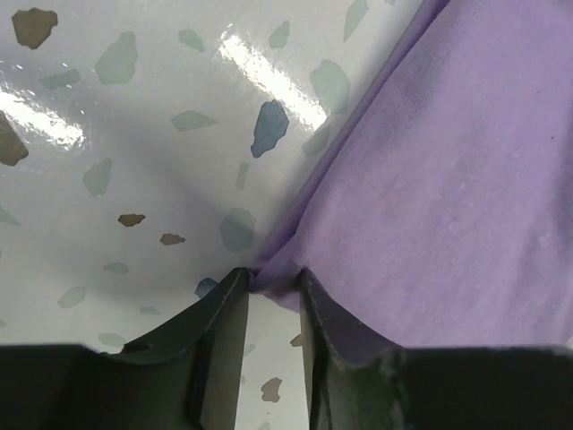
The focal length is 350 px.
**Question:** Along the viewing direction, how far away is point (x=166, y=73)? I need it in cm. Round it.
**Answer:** Roughly 11 cm.

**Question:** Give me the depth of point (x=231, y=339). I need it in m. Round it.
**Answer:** That's 0.08 m.

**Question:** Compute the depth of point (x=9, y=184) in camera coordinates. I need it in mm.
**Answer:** About 109 mm from the camera.

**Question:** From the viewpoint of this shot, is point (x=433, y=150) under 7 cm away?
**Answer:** No

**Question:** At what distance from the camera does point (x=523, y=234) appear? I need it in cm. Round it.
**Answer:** Maybe 19 cm.

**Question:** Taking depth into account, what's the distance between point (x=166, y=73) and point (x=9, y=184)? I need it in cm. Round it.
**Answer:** approx 6 cm

